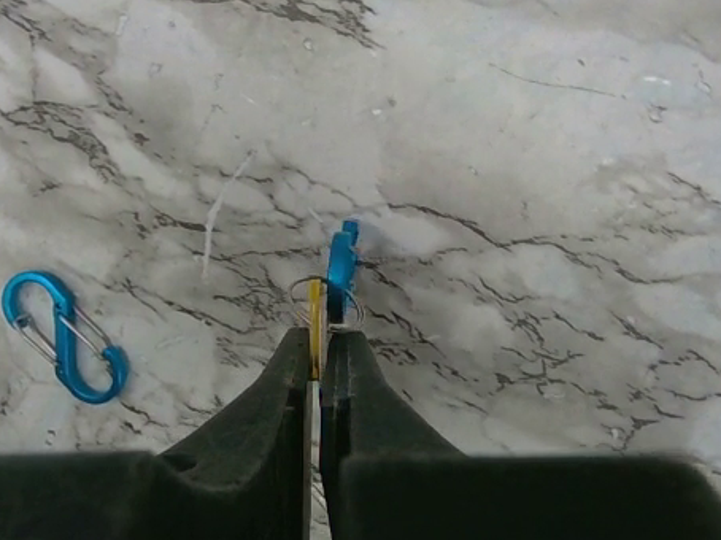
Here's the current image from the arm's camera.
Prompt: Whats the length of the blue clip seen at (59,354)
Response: 5.1 centimetres

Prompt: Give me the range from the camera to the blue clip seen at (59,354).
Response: 20.6 centimetres

